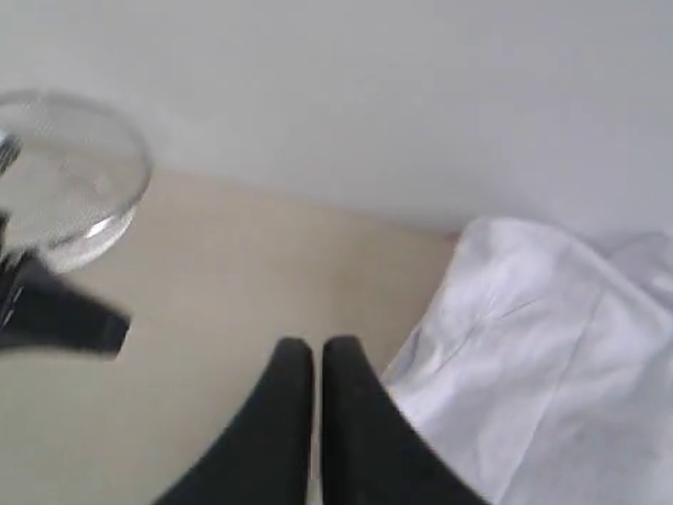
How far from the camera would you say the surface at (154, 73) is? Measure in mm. The camera is 722 millimeters from the surface at (154, 73).
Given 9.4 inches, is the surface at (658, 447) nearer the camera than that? no
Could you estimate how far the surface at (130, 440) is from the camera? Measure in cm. Around 54.6 centimeters.
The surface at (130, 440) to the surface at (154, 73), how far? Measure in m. Straight line: 0.374 meters.
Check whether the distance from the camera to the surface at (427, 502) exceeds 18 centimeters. no
